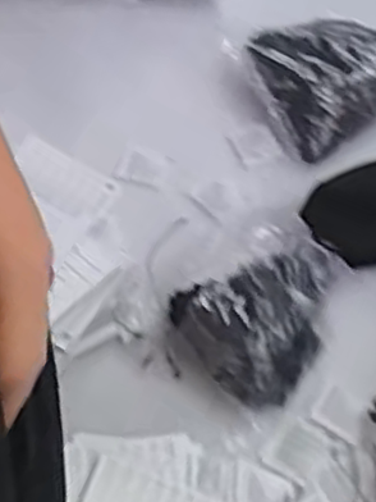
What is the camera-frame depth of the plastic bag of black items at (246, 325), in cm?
61.7
